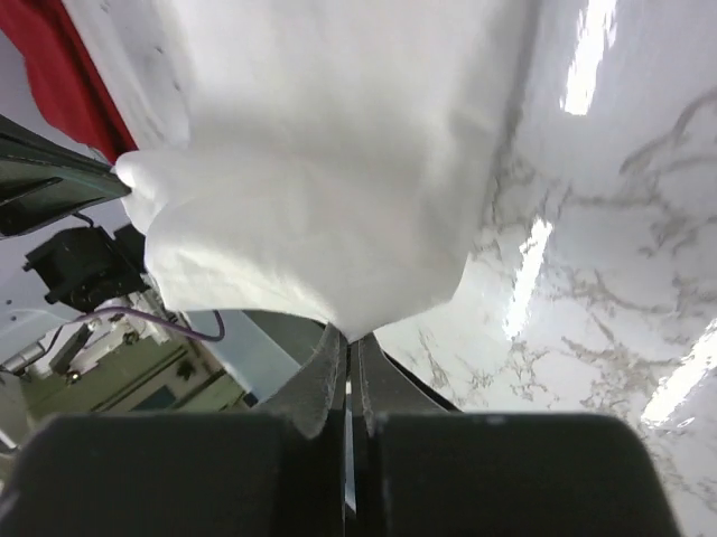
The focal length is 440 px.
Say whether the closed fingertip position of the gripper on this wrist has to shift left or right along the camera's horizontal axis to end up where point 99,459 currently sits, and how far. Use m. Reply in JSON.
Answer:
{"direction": "left", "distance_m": 0.017}

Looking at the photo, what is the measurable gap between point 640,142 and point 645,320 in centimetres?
6.0

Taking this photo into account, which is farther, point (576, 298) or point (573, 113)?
point (576, 298)

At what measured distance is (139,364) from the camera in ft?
16.886

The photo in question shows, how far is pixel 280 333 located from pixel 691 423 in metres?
0.373

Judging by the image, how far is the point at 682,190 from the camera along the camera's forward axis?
110 mm

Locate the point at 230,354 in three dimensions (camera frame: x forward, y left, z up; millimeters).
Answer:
(828, 239, -160)

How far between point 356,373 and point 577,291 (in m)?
0.097

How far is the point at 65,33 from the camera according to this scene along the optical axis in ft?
1.335

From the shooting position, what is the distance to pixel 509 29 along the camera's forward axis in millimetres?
119

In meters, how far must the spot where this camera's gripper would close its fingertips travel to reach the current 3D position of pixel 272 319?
0.326

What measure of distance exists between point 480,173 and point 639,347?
80 millimetres

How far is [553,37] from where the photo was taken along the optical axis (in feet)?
0.369

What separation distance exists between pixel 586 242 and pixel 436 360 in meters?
0.137

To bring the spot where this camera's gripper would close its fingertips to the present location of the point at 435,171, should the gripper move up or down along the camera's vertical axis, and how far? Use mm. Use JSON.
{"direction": "up", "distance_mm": 56}

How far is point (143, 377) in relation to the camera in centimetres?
515.1

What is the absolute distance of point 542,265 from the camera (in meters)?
0.158

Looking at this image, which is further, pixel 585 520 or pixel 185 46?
pixel 185 46

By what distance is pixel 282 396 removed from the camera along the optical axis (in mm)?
84

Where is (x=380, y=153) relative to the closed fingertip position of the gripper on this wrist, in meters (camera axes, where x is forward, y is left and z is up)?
(0.024, -0.011, 0.067)

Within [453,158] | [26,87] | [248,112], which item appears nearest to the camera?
[453,158]

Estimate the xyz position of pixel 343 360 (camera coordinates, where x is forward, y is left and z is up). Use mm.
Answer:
(105, 3, -22)

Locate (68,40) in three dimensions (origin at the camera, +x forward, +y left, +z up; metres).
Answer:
(0.412, 0.273, 0.218)

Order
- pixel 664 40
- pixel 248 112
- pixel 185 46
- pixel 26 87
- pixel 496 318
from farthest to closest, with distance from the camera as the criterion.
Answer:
1. pixel 26 87
2. pixel 185 46
3. pixel 248 112
4. pixel 496 318
5. pixel 664 40

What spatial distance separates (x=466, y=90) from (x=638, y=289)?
8.2 cm

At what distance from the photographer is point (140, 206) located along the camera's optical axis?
0.265 metres

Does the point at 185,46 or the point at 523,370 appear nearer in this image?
the point at 523,370
